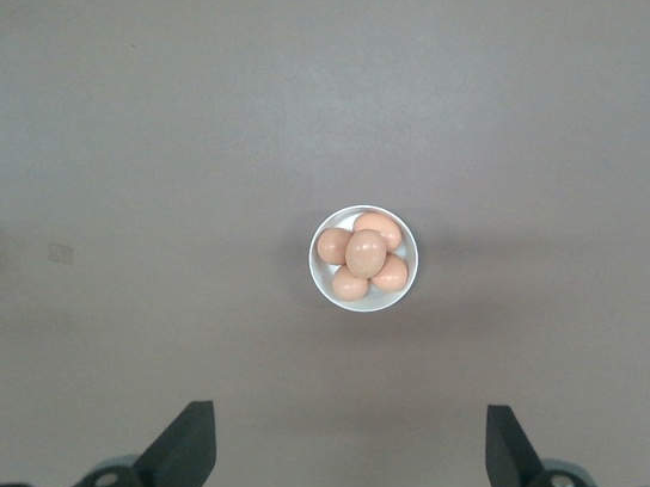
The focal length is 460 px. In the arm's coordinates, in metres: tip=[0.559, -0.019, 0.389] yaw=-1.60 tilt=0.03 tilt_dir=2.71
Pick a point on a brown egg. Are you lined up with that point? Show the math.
Brown egg: pixel (371, 221)
Going straight down, the gripper lands at: (375, 259)
Offset right in the picture ≈ -0.005 m
Offset up in the picture ≈ 0.038 m
Picture right, in the arm's axes = (cos(yaw), sin(yaw)) = (cos(-1.60), sin(-1.60)) = (-0.029, -1.000)
Picture up, in the arm's axes = (-sin(yaw), cos(yaw)) = (1.000, -0.029)
Move = offset right × picture right + offset up × picture up = -0.005 × (-0.029, -1.000) + 0.038 × (1.000, -0.029) = (0.038, 0.004) m
Target = tip + move = (0.559, -0.019) + (0.038, 0.004) = (0.597, -0.015) m
Length of the move = √(0.038² + 0.004²) = 0.038 m
Lined up (within 0.02 m)? 0.038 ≥ 0.02, so no
